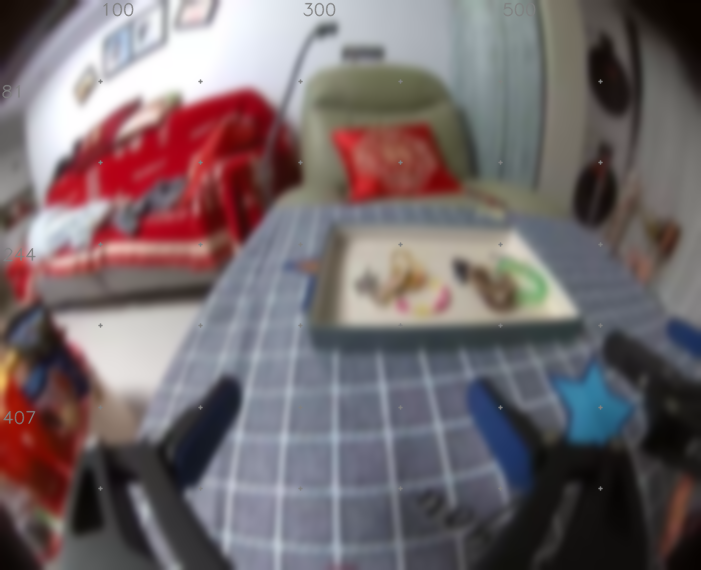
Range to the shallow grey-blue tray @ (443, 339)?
23.0 centimeters

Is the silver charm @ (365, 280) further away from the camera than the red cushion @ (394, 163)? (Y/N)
N

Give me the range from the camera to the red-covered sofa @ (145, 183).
119.4 centimeters

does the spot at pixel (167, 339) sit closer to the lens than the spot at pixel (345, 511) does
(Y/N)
N

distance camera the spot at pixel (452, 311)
27.7 centimeters

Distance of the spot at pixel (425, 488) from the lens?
14.8 centimeters

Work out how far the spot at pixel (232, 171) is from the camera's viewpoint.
75.5 centimeters

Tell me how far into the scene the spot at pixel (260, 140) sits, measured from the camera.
118.0 centimeters

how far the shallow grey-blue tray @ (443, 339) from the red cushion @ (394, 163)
82.0 centimeters

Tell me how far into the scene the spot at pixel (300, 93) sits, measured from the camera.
126.8 centimeters

